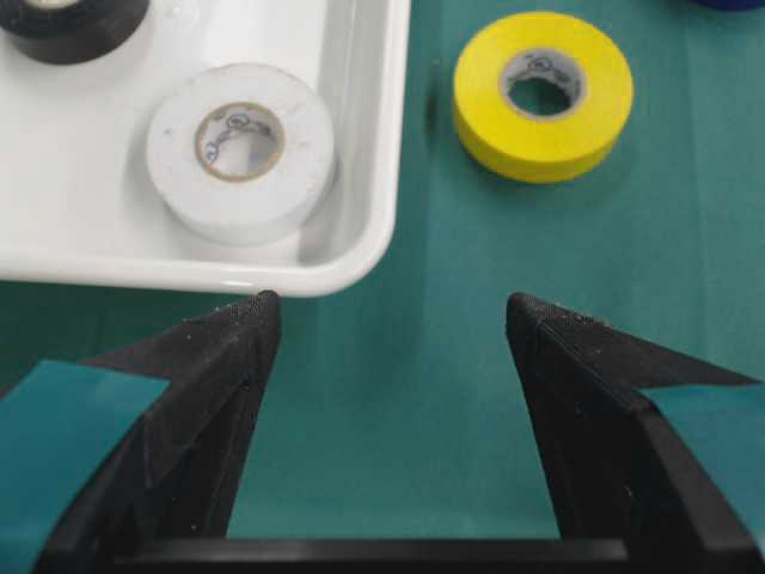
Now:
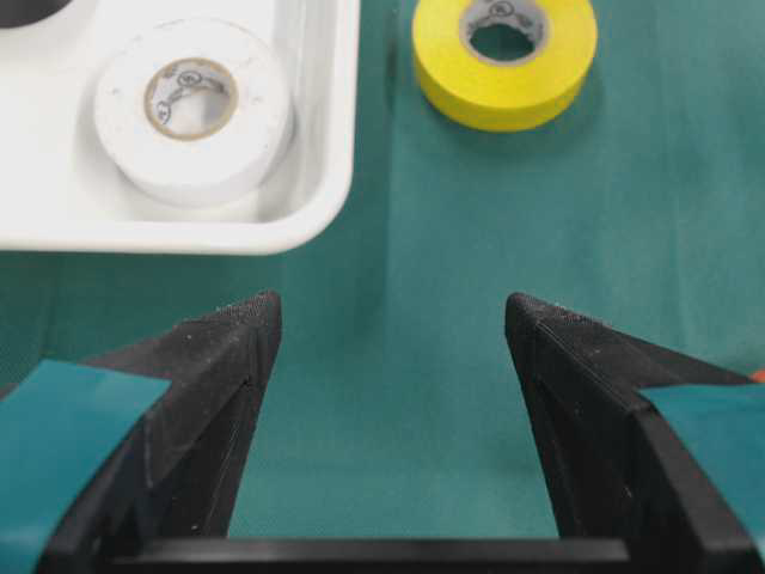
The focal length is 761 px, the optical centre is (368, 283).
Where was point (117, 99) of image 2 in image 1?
[169, 139]
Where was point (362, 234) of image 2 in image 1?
[398, 278]
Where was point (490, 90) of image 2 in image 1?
[527, 143]
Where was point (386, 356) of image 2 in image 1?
[417, 398]
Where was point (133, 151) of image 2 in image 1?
[182, 189]
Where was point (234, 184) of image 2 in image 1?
[277, 225]
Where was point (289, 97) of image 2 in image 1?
[333, 143]
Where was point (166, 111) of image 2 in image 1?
[214, 152]
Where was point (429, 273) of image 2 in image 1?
[462, 318]
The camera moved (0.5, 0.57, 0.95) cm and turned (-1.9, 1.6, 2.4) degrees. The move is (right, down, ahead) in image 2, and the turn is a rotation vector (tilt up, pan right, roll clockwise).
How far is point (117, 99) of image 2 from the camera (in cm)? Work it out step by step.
Same point in image 1: (169, 139)
Lens distortion: small
Corrected for the turn = (169, 139) rotated by (1.9, -1.6, -2.4) degrees = (138, 121)
Shift in y = 121 − 99 = 22 px
Pixels from centre = 121 − 283 = -162 px
Depth = (focal length × move down − pixels from centre × move ahead) / shift = (761 × 0.57 − (-162) × 0.95) / 22 = (433.77 − (-153.9)) / 22 = 587.67 / 22 = 26.7 cm
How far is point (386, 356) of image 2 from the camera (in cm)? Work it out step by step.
Same point in image 1: (417, 398)
Lens distortion: small
Corrected for the turn = (417, 398) rotated by (1.9, -1.6, -2.4) degrees = (400, 370)
Shift in x = 400 − 386 = 14 px
Pixels from centre = 400 − 368 = 32 px
Depth = (focal length × move right − pixels from centre × move ahead) / shift = (761 × 0.5 − 32 × 0.95) / 14 = (380.5 − 30.4) / 14 = 350.1 / 14 = 25.0 cm
